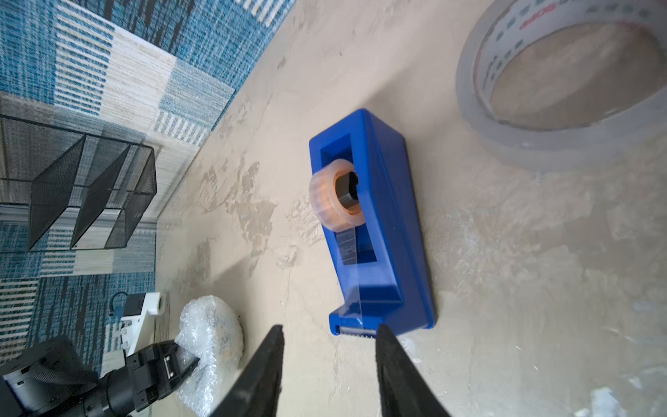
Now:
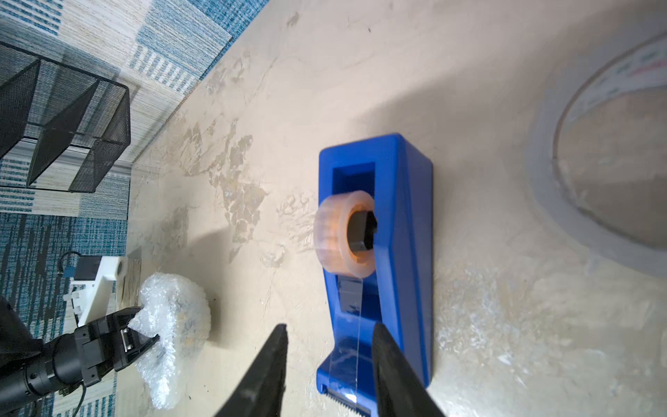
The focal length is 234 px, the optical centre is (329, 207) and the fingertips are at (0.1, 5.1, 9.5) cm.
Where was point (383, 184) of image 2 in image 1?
[357, 147]
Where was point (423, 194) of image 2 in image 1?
[397, 158]
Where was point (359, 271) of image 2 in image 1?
[351, 220]
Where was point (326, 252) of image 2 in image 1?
[323, 213]
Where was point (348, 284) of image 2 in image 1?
[345, 234]
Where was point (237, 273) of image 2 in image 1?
[258, 283]
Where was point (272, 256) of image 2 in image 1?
[286, 258]
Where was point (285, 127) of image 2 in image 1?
[284, 146]
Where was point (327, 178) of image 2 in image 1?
[316, 159]
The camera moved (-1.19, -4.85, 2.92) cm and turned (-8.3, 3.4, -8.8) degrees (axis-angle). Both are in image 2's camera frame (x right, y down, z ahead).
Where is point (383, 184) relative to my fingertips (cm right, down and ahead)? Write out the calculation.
Same point in image 1: (357, 147)
Lens distortion: small
Without the rotation = (357, 147) rotated by (8.3, -3.4, 8.8) degrees = (356, 114)
Disparity in y = 114 − 184 = -70 px
Pixels from centre = 114 − 207 = -93 px
Depth = (focal length × move down − pixels from centre × move ahead) / disparity = (234 × (-4.85) − (-93) × 2.92) / (-70) = (-1134.9 − (-271.56)) / (-70) = -863.34 / (-70) = 12.3 cm
Right of the camera = (x − centre x) × depth / focal length = (383 − 329) × 12.3 / 234 = 2.8 cm
Down from the camera = (y − centre y) × depth / focal length = (184 − 207) × 12.3 / 234 = -1.2 cm
Offset = (right, down, depth) − fingertips = (2.8, -1.2, 12.3) − (0.1, 5.1, 9.5) = (2.7, -6.3, 2.8) cm
Would the fingertips close on that exact spot? no
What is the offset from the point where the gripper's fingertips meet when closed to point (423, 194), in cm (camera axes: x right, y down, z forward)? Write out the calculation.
Same point in image 1: (397, 158)
Lens distortion: small
Without the rotation = (397, 158) rotated by (8.3, -3.4, 8.8) degrees = (394, 133)
Disparity in y = 133 − 194 = -61 px
Pixels from centre = 133 − 207 = -74 px
Depth = (focal length × move down − pixels from centre × move ahead) / disparity = (234 × (-4.85) − (-74) × 2.92) / (-61) = (-1134.9 − (-216.08)) / (-61) = -918.82 / (-61) = 15.1 cm
Right of the camera = (x − centre x) × depth / focal length = (423 − 329) × 15.1 / 234 = 6.1 cm
Down from the camera = (y − centre y) × depth / focal length = (194 − 207) × 15.1 / 234 = -0.8 cm
Offset = (right, down, depth) − fingertips = (6.1, -0.8, 15.1) − (0.1, 5.1, 9.5) = (6.0, -5.9, 5.6) cm
Would the fingertips close on that exact spot? no
